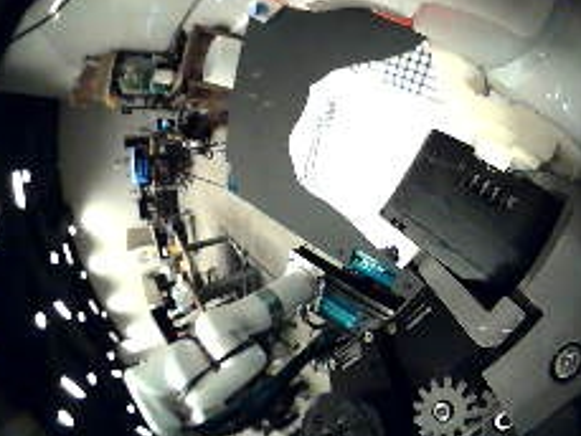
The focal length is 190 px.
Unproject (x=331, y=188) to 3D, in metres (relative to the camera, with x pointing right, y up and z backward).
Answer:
(0.072, 0.051, -0.335)

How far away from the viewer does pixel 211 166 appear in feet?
9.329

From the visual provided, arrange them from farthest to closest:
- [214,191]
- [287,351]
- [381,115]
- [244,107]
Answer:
[214,191] > [287,351] > [244,107] > [381,115]

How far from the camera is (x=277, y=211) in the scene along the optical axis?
0.495 metres

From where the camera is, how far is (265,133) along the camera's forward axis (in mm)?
472

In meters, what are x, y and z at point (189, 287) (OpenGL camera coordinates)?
(-0.976, -0.675, -1.732)

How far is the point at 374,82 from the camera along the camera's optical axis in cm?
19.9

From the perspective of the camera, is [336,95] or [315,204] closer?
[336,95]

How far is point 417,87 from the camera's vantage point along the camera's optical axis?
152 mm

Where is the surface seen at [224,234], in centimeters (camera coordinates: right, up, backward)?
(-98.4, -25.7, -287.4)

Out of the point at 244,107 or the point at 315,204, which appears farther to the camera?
the point at 244,107

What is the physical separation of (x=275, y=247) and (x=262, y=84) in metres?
1.624

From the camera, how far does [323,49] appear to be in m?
0.291

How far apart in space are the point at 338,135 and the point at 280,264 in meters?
1.772

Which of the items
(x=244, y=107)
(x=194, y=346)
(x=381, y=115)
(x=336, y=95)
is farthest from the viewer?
(x=244, y=107)

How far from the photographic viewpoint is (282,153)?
1.431 ft

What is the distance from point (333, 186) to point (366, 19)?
0.323 m

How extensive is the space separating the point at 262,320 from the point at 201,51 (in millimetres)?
1415

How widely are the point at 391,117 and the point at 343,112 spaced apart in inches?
3.34

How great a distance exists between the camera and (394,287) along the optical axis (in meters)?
0.301

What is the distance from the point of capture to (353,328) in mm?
490

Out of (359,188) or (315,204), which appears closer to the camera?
(359,188)

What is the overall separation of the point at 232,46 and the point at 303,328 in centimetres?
248.0
